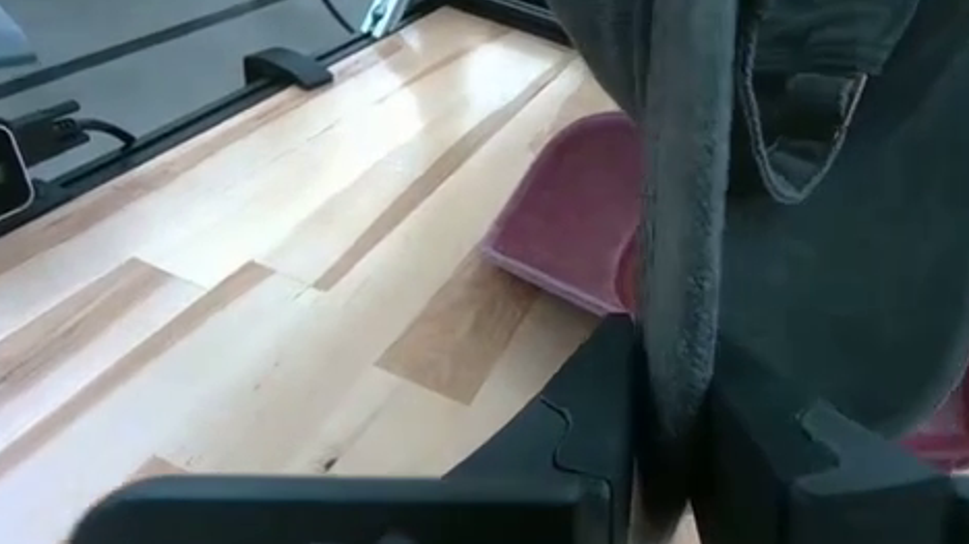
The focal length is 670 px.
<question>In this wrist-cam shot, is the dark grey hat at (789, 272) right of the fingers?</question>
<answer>yep</answer>
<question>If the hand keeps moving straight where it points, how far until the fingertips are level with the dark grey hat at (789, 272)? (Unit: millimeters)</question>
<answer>~46 millimeters</answer>
